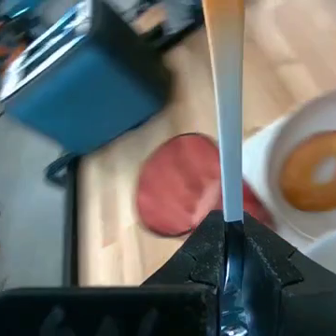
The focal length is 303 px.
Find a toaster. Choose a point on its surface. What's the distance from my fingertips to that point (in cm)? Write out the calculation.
Where the fingertips would meet: pixel (229, 223), depth ≈ 11.0 cm
Toaster: pixel (78, 89), depth ≈ 46.5 cm
Forward = object depth − fingertip depth = 46.5 − 11.0 = 35.5 cm
Right of the fingertips ≈ -19.9 cm
Down from the fingertips ≈ -14.6 cm
Distance = √(forward² + right² + down²) = √(35.5² + (-19.9)² + (-14.6)²) = 43.2 cm
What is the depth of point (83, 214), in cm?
55.0
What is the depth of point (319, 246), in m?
0.252
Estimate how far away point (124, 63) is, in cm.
45.5
